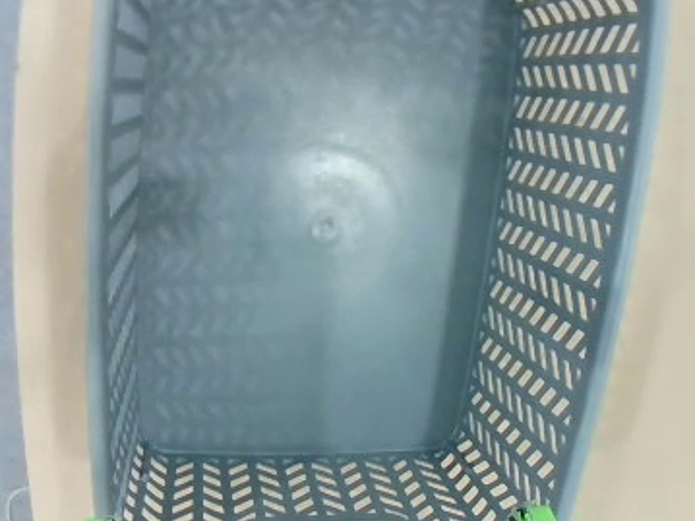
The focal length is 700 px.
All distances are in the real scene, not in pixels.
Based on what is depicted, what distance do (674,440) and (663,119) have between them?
0.805ft

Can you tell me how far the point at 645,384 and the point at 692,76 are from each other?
0.217m

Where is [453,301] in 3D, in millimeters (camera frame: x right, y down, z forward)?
(63, 24, 411)

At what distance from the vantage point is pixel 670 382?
47.2 cm

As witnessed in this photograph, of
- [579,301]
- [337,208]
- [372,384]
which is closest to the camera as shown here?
[579,301]

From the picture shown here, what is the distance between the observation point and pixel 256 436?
0.404m

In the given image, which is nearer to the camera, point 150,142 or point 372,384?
point 150,142

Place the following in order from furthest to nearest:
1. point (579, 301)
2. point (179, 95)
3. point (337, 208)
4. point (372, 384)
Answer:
point (372, 384)
point (337, 208)
point (179, 95)
point (579, 301)

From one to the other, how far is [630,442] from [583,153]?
0.262m

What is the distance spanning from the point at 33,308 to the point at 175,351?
0.084 metres

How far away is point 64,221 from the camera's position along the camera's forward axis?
0.355 metres

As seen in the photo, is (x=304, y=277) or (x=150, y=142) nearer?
(x=150, y=142)

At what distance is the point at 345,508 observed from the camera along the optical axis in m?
0.366

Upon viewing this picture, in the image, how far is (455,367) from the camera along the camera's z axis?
0.423 meters

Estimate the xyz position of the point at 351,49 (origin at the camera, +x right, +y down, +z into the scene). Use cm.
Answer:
(0.2, -11.2, 36.1)

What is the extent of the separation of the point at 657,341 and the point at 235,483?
0.989 feet

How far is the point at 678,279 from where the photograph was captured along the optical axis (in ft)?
1.476

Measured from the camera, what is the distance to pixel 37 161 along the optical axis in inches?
13.54

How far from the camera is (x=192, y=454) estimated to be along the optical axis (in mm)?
398

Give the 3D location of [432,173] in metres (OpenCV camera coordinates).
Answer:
(0.047, -0.049, 0.388)

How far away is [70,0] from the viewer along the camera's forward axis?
0.328 metres

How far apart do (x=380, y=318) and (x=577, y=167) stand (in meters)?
0.145

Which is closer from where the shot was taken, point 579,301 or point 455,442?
point 579,301
